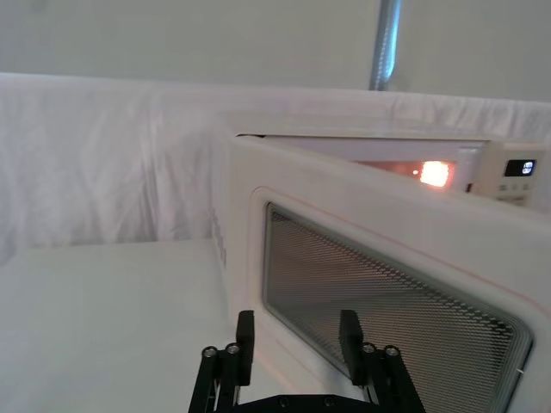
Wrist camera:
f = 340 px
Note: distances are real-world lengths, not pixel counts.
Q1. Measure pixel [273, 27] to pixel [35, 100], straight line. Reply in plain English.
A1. Going straight from pixel [273, 27] to pixel [35, 100] covers 58.0 centimetres.

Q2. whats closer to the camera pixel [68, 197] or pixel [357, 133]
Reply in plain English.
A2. Measured from the camera, the closer of pixel [68, 197] and pixel [357, 133] is pixel [357, 133].

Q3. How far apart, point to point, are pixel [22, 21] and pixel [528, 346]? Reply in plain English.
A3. In the real scene, pixel [22, 21] and pixel [528, 346] are separated by 102.7 centimetres, point to point.

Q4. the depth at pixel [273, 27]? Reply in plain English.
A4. From the look of it, pixel [273, 27] is 88.6 centimetres from the camera.

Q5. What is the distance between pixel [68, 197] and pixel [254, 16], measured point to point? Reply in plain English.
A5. The distance from pixel [68, 197] to pixel [254, 16] is 62.0 centimetres.

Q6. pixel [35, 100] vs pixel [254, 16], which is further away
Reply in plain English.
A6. Of pixel [35, 100] and pixel [254, 16], the more remote from the camera is pixel [254, 16].

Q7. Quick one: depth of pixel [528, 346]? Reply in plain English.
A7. Along the camera's viewing axis, pixel [528, 346] is 17.9 centimetres out.

